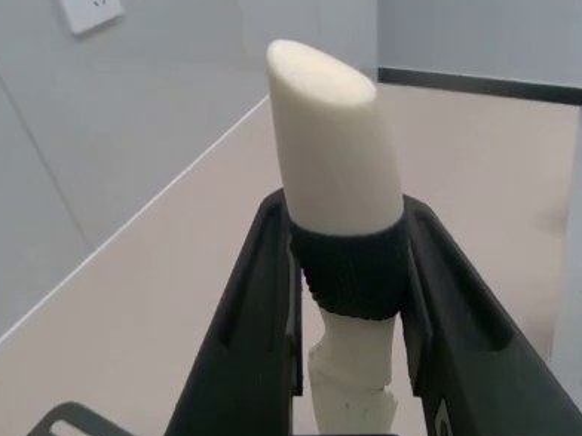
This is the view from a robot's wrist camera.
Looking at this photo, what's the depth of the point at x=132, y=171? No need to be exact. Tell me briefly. It's 728 mm away.
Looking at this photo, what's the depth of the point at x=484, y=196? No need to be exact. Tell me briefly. It's 732 mm away.
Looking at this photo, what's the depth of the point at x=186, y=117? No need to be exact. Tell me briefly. It's 812 mm away.
